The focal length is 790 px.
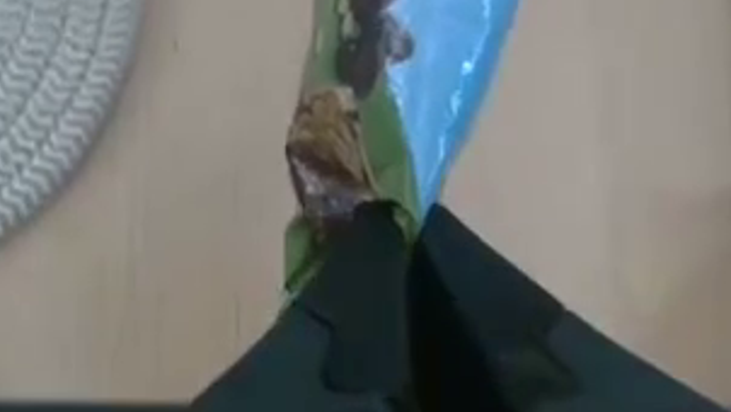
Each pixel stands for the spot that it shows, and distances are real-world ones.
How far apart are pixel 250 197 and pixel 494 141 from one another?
0.074m

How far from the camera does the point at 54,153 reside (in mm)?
207

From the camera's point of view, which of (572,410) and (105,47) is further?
(105,47)

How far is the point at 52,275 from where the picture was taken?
0.695 feet

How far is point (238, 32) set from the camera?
223 mm

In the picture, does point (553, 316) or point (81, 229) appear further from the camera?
point (81, 229)

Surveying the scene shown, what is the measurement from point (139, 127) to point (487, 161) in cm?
10.2

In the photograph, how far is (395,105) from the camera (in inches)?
3.85

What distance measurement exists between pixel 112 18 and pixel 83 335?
87 millimetres

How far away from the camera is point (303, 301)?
0.075 m

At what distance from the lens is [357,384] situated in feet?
0.204

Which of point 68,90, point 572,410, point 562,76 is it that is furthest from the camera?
point 562,76

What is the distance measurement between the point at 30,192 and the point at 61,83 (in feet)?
0.100

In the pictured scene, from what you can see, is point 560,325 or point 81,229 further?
point 81,229

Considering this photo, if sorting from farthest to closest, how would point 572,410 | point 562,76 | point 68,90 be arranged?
point 562,76
point 68,90
point 572,410

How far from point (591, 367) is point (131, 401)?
17.4cm

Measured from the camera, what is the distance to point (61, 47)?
0.208 meters

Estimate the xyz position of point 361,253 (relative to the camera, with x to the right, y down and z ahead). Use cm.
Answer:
(-0.1, 0.5, 8.7)

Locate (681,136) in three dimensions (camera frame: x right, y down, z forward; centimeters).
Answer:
(9.7, -2.2, 24.7)

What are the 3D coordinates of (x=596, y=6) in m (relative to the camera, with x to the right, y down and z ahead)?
(0.072, -0.063, 0.244)

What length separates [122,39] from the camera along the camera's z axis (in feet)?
0.692

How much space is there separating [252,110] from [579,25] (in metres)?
0.104

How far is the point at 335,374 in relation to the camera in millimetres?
63
